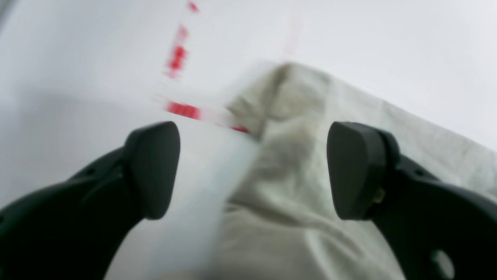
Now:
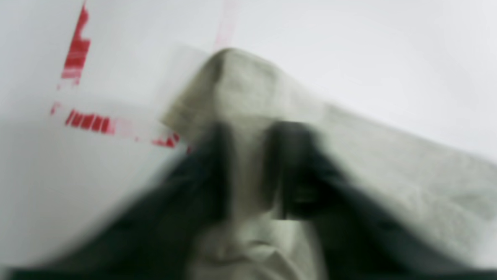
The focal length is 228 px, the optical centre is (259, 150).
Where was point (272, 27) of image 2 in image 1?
[328, 46]
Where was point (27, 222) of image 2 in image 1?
hidden
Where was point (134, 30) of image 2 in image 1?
[219, 42]
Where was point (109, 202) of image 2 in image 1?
[193, 175]
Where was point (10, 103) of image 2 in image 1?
[122, 92]
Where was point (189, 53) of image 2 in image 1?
[261, 64]
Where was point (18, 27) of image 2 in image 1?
[130, 34]
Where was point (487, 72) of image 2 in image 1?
out of view
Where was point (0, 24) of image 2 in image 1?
[117, 31]
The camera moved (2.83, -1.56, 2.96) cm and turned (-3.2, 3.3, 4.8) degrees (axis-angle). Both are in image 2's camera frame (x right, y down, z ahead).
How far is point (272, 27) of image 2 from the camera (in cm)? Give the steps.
In image 1: (328, 46)
Lens distortion: small
With the camera's turn undone = (328, 46) rotated by (3.2, -3.3, -4.8) degrees = (306, 27)
Disparity in x = 306 - 272 = 34 px
Pixels from centre = 306 - 259 = 47 px
Depth = (focal length × move right - pixels from centre × move ahead) / disparity = (228 × 2.83 - 47 × 2.96) / 34 = (645.24 - 139.12) / 34 = 506.12 / 34 = 14.9 cm
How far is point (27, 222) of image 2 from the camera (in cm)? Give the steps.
In image 1: hidden, so can't triangulate
Depth ≈ 11.6 cm
